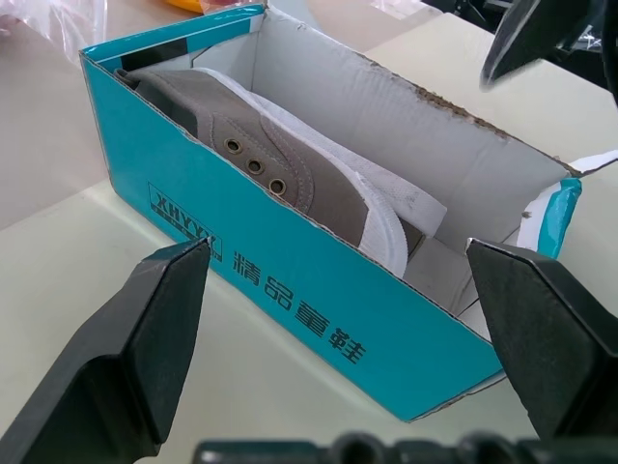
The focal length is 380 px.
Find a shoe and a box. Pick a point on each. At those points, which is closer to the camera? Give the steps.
Shoe: at (219, 113), depth ~ 19.2 cm
Box: at (391, 333), depth ~ 15.1 cm
Depths: 15.1 < 19.2
Answer: box
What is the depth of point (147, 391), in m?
0.06
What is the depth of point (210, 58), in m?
0.24
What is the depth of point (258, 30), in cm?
26.5
